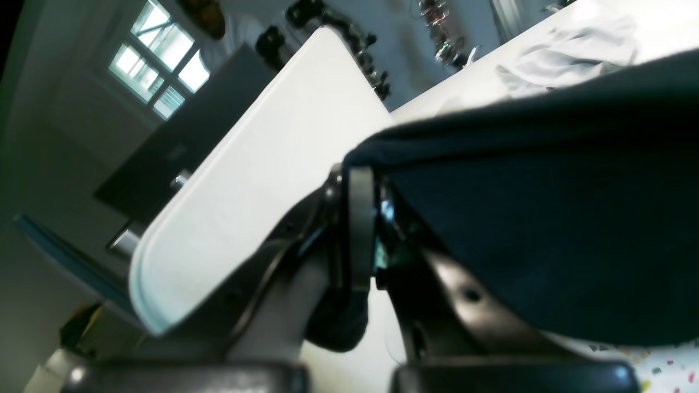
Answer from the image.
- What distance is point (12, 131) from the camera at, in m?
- I'd say 2.316 m.
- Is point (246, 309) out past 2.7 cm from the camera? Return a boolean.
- True
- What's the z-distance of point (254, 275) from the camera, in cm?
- 6.8 cm or so.
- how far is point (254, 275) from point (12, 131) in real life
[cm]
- Around 357.8 cm, point to point.
